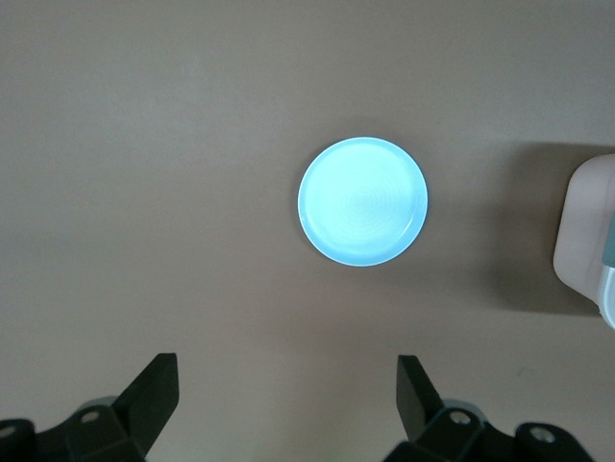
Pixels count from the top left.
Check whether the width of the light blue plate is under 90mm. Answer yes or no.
No
